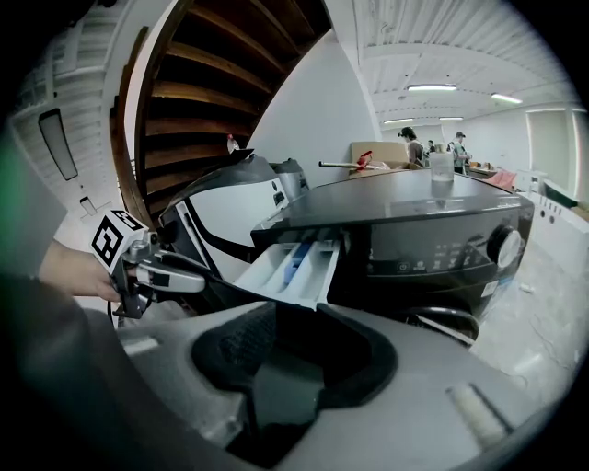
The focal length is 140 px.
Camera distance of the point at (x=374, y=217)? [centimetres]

17.6 cm

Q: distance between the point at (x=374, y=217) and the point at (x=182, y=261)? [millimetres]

319 mm

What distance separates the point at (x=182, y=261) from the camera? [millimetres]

206 mm

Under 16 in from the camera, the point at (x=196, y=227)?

nope

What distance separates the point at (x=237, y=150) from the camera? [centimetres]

55.0 cm

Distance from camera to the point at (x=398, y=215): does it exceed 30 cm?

nope

